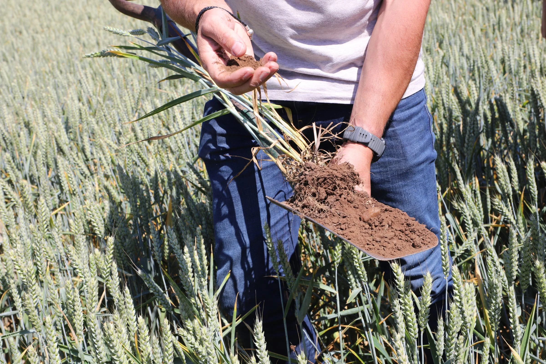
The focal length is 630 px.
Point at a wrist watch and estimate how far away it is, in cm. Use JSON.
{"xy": [365, 140], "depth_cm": 94.5}
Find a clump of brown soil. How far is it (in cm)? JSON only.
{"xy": [357, 213], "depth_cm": 90.7}
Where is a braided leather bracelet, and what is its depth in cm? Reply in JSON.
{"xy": [235, 17], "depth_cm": 95.4}
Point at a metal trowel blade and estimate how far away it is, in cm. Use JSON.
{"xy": [336, 234], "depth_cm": 85.2}
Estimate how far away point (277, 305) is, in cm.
104.0
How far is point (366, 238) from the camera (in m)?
0.86
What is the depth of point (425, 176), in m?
1.04
